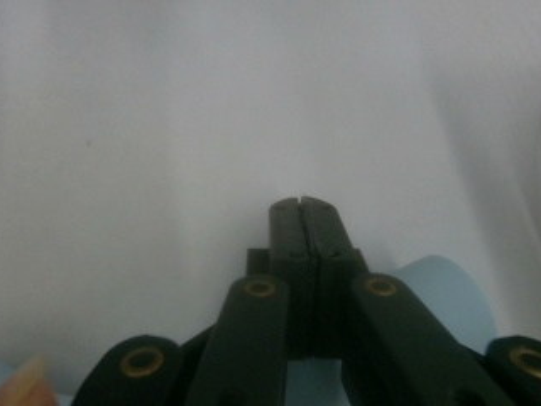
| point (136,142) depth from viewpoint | 13 cm |
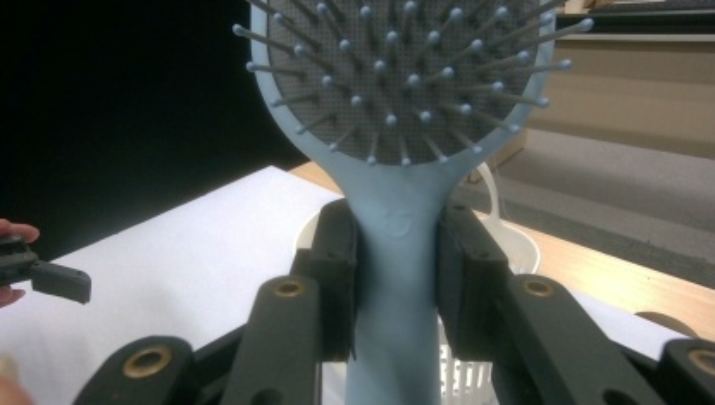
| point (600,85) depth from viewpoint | 135 cm |
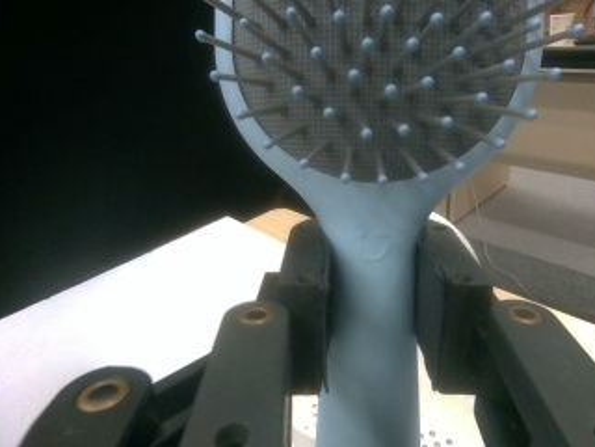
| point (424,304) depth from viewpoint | 8 cm |
